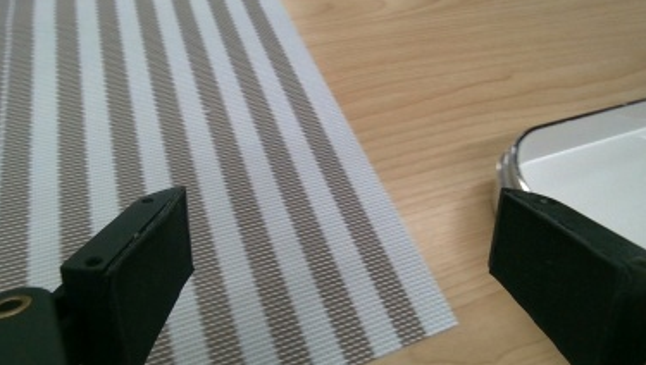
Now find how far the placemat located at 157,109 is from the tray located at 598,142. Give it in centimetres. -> 23.6 cm.
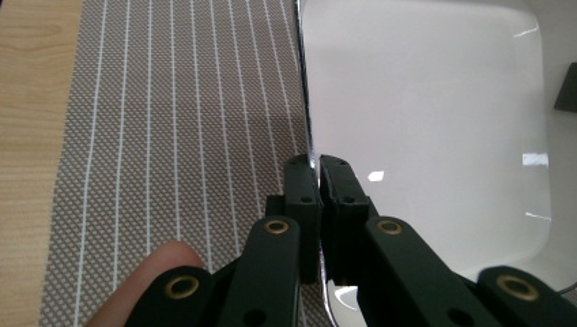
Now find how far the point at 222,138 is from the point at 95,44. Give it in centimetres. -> 9.0 cm.
